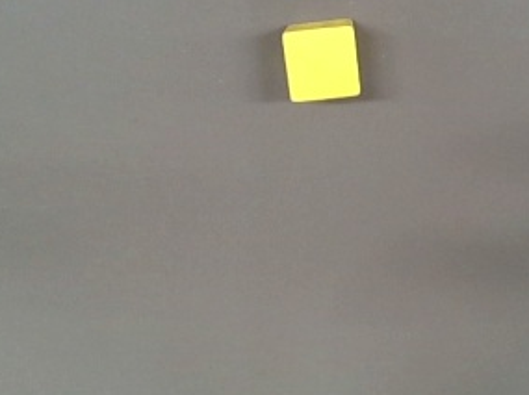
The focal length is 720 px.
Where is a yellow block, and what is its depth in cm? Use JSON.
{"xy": [323, 63], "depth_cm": 49.4}
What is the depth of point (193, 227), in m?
0.590
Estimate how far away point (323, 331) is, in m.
0.616
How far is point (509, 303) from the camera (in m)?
0.601
